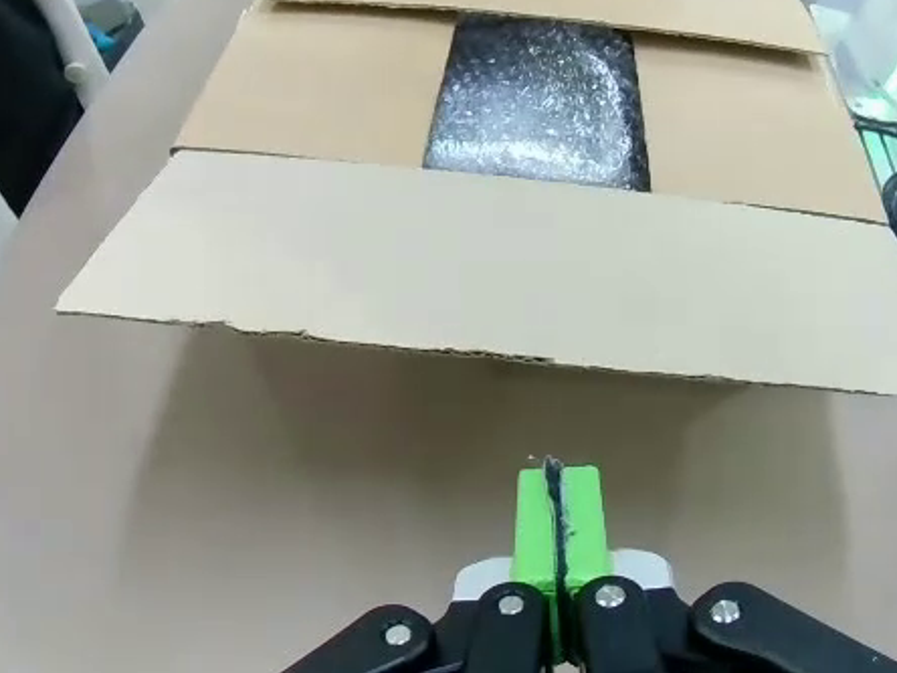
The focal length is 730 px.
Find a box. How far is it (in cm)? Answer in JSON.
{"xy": [293, 217], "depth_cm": 27.8}
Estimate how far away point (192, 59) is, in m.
0.529
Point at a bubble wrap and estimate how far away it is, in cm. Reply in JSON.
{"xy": [540, 102], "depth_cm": 35.9}
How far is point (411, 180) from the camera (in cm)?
30.9
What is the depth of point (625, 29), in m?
0.395
